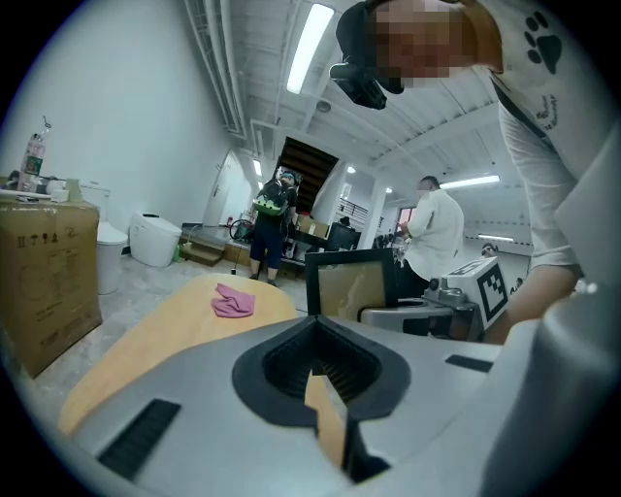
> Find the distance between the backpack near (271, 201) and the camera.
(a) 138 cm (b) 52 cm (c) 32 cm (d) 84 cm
a
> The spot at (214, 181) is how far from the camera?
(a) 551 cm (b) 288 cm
b
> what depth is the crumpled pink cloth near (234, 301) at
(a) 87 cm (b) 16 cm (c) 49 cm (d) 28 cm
c
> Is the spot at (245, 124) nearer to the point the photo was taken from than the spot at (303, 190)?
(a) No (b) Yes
b
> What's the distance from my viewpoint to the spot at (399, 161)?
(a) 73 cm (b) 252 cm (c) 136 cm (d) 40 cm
b
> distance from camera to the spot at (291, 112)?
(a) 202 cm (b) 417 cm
a
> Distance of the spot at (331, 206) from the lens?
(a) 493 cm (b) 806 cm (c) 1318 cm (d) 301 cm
d
